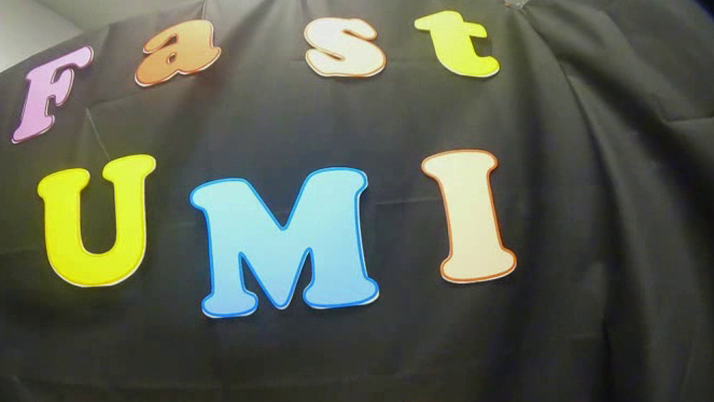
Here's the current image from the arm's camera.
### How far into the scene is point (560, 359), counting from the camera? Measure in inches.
24.1 in.

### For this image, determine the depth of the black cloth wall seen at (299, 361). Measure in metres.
0.589 m.

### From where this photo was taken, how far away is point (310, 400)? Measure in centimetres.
57.1 cm.

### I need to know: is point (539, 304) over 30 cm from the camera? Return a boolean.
True

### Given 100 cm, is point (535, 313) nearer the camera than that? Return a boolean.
True

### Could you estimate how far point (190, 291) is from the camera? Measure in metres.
0.593 m.

